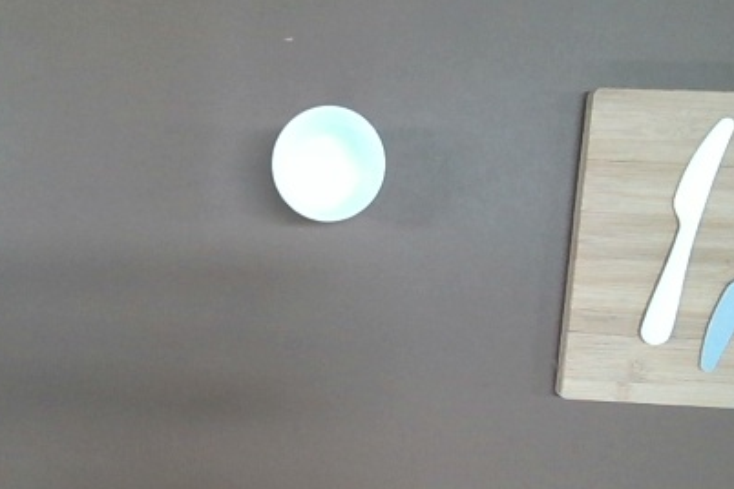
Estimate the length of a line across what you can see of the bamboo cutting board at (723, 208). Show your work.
True size ≈ 23.6 cm
Edge pixels: (718, 406), (726, 94)
Size in pixels = √((726 - 718)² + (406 - 94)²) = 312 px
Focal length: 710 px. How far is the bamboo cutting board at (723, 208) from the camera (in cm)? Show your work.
Distance from the camera = focal length × true size / size in pixels = 710 × 23.6 / 312 = 53.7 cm
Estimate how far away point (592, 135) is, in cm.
52.4
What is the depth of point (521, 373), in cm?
57.5
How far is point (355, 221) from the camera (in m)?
0.56
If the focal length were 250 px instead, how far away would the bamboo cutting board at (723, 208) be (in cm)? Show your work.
Distance from the camera = focal length × true size / size in pixels = 250 × 23.6 / 312 = 18.9 cm
